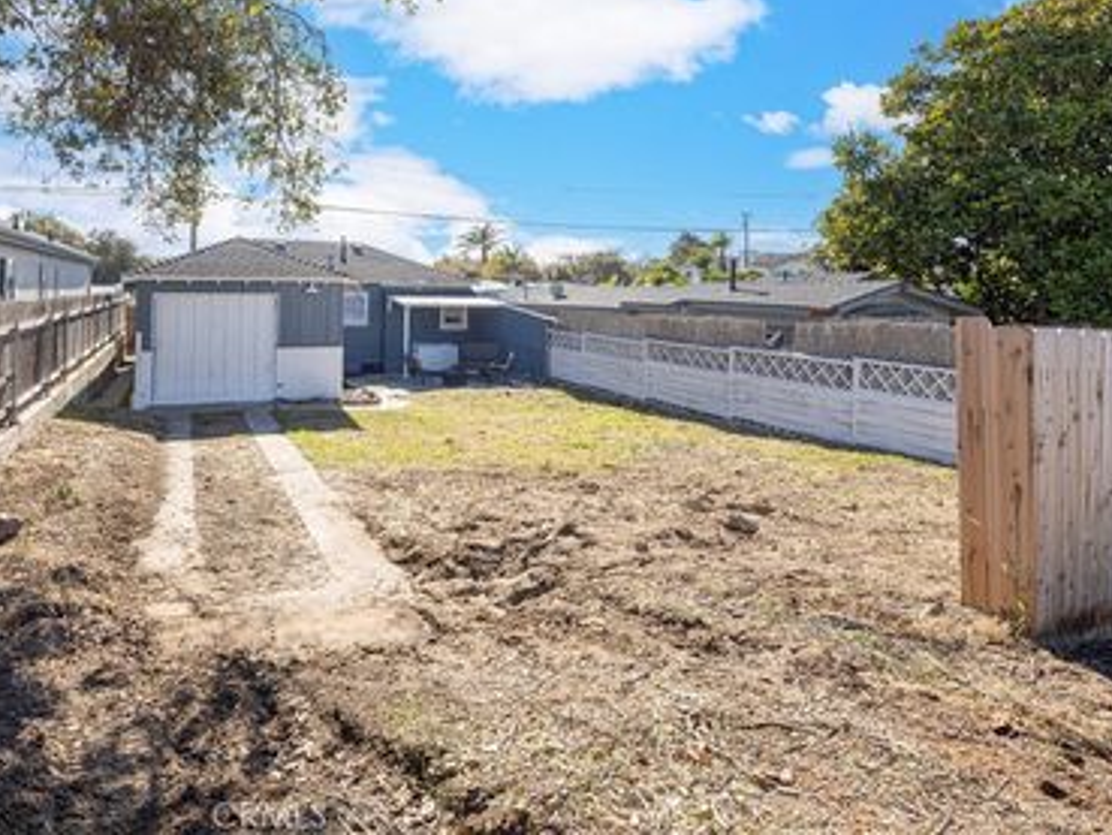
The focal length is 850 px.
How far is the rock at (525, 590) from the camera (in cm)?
608.4
